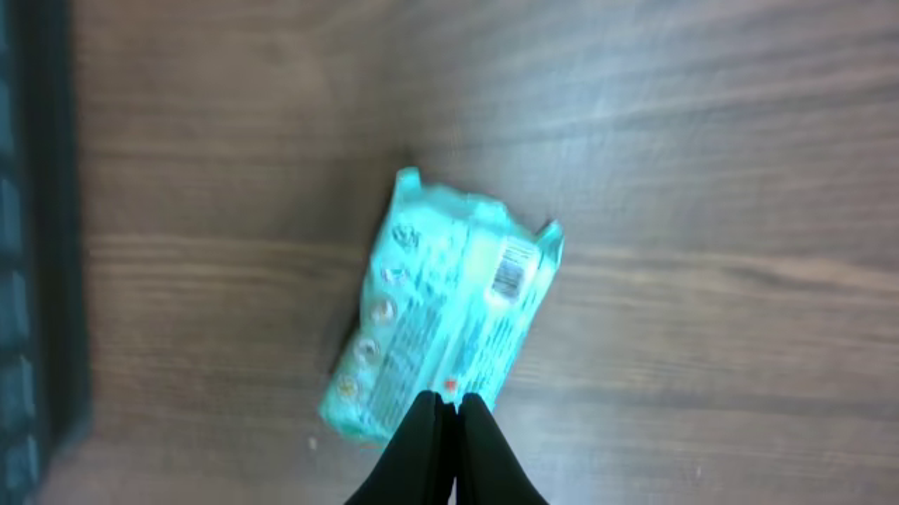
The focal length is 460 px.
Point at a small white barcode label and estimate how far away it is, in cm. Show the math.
Position in the image: (520, 253)
Edge pixels: (505, 301), (523, 242)
Apparent span = √((523 − 505)² + (301 − 242)²) = 62 px
True span ≈ 2.5 cm
Distance = focal length × true span / apparent span = 460 × 2.5 / 62 = 18.5 cm
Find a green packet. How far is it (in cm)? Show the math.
Position in the image: (464, 268)
Edge pixels: (361, 295), (518, 348)
Apparent span = √((518 − 361)² + (348 − 295)²) = 166 px
True span ≈ 7.3 cm
Distance = focal length × true span / apparent span = 460 × 7.3 / 166 = 20.2 cm
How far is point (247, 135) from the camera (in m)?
0.208
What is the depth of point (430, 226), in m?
0.186
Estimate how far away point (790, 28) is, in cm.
19.4
